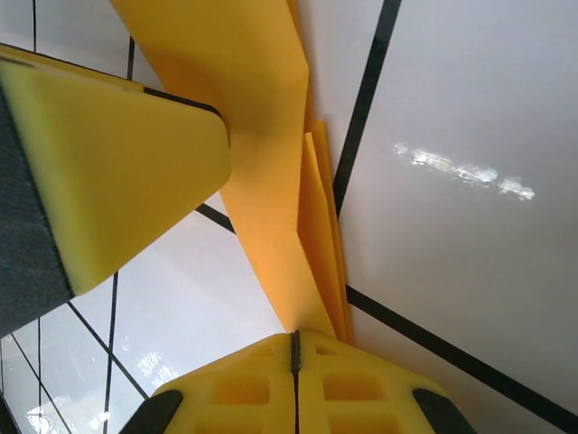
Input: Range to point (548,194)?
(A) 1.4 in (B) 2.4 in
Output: (B)
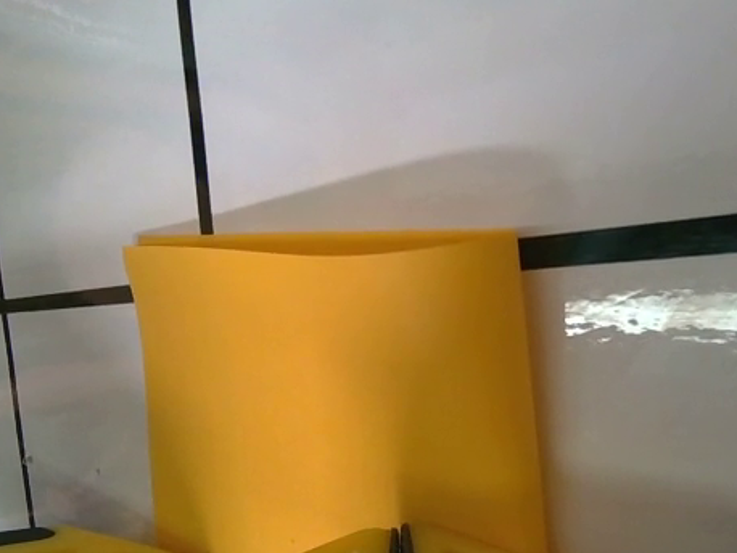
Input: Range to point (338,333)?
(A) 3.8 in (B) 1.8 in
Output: (A)
